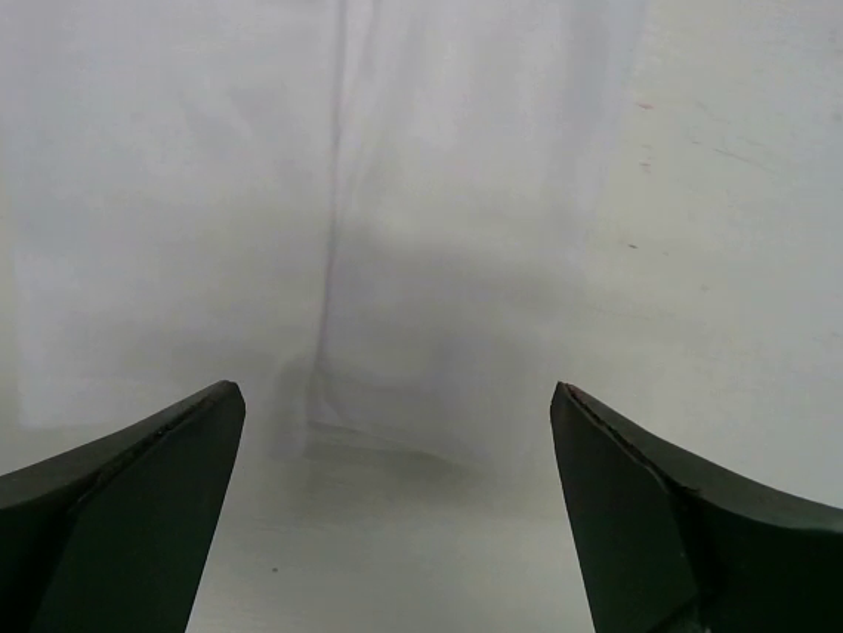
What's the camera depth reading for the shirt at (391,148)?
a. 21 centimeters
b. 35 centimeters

a

